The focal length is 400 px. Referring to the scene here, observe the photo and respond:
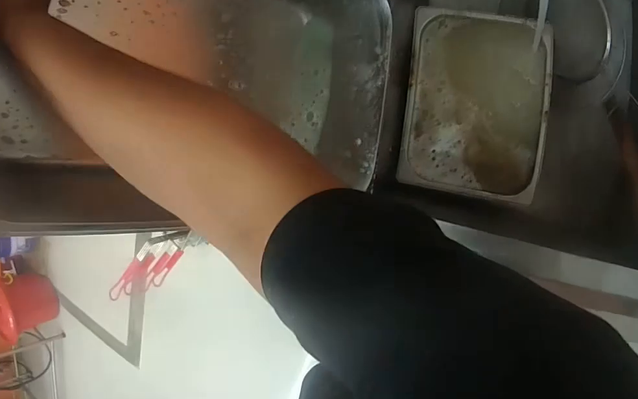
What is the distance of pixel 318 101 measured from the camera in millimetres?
611

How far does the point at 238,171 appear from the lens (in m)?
0.23

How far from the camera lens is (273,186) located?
0.23 metres

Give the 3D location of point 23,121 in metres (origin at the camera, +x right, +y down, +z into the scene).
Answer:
(-0.311, -0.076, 0.331)

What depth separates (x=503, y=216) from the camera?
0.86 meters

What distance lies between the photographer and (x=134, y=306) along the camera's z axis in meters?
2.00

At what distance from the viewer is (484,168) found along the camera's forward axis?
2.226 ft

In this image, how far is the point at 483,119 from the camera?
0.67 meters

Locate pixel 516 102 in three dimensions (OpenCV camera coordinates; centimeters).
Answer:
(36.6, -15.9, 64.5)

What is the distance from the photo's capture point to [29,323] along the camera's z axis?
2336mm

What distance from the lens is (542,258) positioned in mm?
509

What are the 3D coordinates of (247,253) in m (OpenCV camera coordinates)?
(-0.042, 0.033, 0.236)
